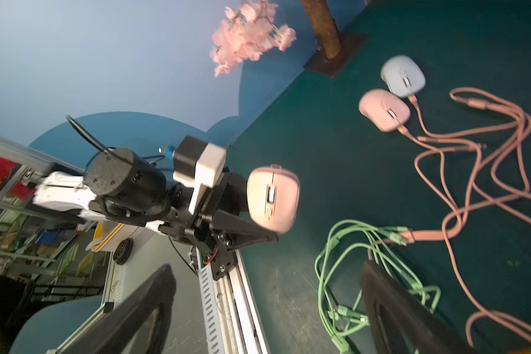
How far is the pink mouse at (273, 198) from me, looking through this camera (centimeters)? Return JSON.
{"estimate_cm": 20.5}
Follow the gripper's pointing line: does it get within 1.6 cm of the pink mouse at (273, 198)? Return JSON.
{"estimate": false}
